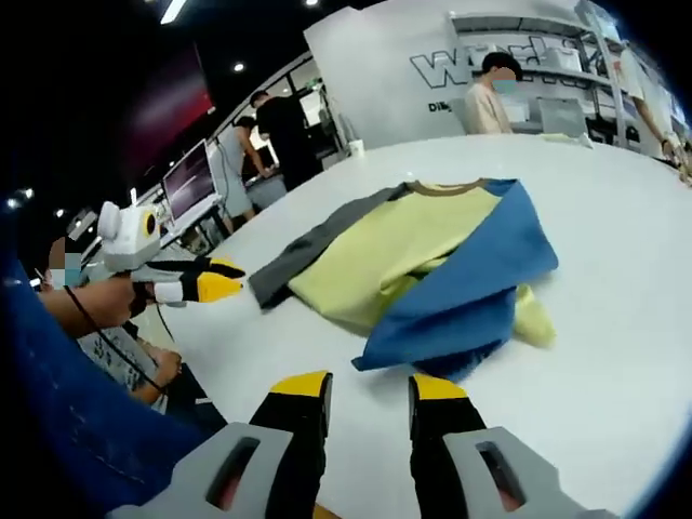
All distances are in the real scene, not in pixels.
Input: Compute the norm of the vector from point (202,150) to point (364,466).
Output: roughly 977 millimeters
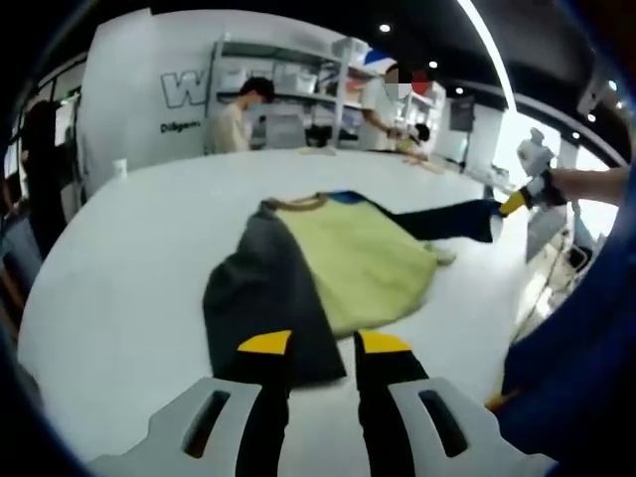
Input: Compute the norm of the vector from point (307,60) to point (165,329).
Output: roughly 3064 millimeters
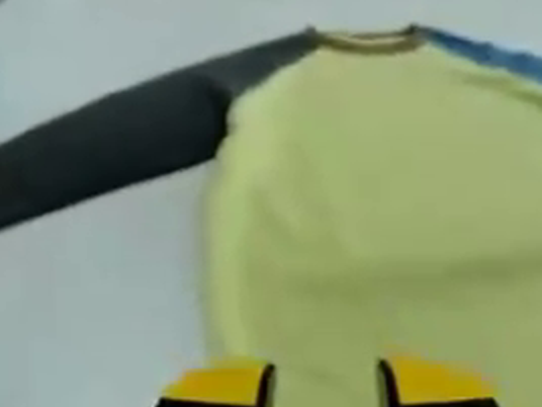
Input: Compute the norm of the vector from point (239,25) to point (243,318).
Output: roughly 390 millimeters
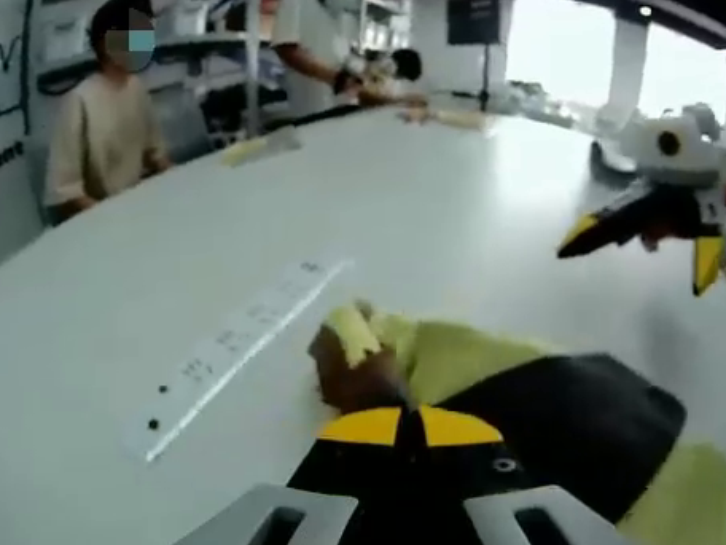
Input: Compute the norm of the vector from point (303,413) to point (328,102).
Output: roughly 1470 millimeters
